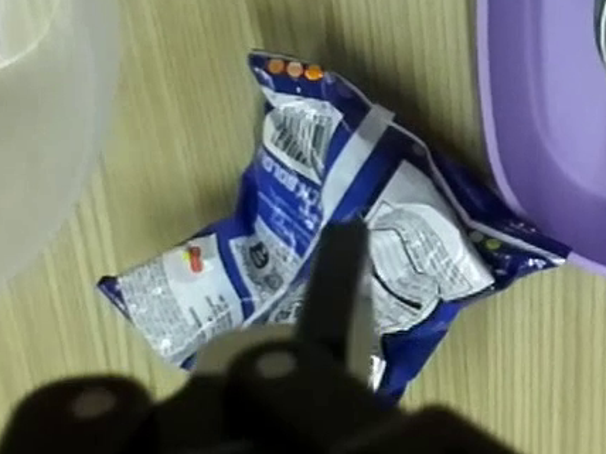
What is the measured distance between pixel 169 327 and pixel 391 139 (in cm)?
11.5

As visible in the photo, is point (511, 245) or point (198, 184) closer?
point (511, 245)

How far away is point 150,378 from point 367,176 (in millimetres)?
185

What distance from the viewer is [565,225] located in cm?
38.2

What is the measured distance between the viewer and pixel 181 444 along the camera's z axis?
0.117 m

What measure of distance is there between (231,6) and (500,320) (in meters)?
0.166

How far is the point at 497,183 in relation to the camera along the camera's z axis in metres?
0.366

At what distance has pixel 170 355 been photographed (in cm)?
39.9

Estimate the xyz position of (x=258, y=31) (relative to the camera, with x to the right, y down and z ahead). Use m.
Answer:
(-0.016, -0.072, 0.383)

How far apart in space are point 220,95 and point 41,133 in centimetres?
6.5

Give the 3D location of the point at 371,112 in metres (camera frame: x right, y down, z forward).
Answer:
(0.023, -0.039, 0.349)

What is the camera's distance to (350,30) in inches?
14.73

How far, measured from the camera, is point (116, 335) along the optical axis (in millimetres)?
473

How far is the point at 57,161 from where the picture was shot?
355 millimetres

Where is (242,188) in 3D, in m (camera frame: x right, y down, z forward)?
(-0.022, -0.015, 0.404)

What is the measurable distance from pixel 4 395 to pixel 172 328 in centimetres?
14.4

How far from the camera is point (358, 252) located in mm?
147

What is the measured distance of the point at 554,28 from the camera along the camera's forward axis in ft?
1.160

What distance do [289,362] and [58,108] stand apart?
28.4 centimetres

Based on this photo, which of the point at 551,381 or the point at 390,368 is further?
the point at 551,381
